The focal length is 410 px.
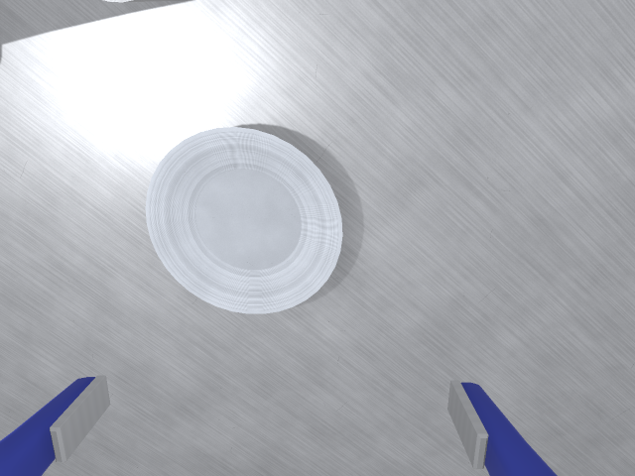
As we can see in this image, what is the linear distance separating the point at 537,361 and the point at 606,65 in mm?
246

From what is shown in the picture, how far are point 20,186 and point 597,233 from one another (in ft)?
1.575

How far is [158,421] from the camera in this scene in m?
0.457

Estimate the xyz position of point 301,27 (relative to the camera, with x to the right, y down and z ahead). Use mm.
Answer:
(-11, -145, 279)

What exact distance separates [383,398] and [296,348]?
0.102 m

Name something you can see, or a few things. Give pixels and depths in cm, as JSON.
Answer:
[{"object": "plate", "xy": [244, 220], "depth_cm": 33.9}]

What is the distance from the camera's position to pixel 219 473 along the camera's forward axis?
0.480 metres

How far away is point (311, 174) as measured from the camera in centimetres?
30.1

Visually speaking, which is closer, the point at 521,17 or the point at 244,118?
the point at 521,17

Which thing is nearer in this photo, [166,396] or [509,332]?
[509,332]

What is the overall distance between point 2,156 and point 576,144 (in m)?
0.456

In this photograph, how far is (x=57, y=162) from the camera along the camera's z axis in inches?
13.44

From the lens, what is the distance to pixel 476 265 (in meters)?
0.335

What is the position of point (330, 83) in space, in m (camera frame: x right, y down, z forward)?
(0.010, -0.111, 0.291)

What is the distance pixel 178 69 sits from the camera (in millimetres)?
300

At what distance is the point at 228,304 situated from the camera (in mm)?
356

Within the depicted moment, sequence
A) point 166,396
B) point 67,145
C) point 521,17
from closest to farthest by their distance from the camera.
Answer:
point 521,17
point 67,145
point 166,396

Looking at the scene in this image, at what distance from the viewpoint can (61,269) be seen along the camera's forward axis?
386mm
